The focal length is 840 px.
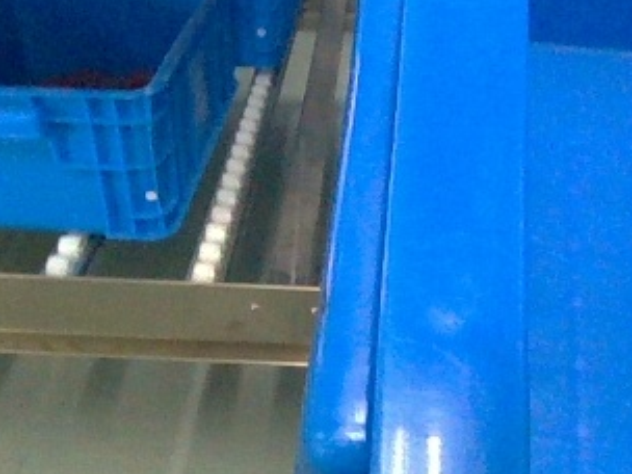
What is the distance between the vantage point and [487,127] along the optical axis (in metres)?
0.09

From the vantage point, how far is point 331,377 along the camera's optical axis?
90 mm

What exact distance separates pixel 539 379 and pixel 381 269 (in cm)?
18.2

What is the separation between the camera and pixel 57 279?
31.69 inches

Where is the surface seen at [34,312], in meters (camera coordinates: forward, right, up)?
(0.827, -0.273, -0.075)

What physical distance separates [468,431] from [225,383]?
1198 mm

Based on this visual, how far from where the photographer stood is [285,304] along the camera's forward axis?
31.77 inches

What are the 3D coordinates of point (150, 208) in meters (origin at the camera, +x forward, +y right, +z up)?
(0.868, -0.166, 0.027)

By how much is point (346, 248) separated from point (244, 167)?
0.95 meters

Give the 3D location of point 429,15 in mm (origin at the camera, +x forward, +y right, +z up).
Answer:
(101, 13, 26)

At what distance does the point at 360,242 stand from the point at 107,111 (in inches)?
29.06

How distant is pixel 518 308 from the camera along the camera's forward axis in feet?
0.27

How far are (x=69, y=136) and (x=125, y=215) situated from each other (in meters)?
0.10

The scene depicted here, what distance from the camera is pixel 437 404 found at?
3.08 inches

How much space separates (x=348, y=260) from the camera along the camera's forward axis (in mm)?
101

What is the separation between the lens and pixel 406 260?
86 mm

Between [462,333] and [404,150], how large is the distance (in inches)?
0.90

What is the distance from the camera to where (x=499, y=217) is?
8.8cm
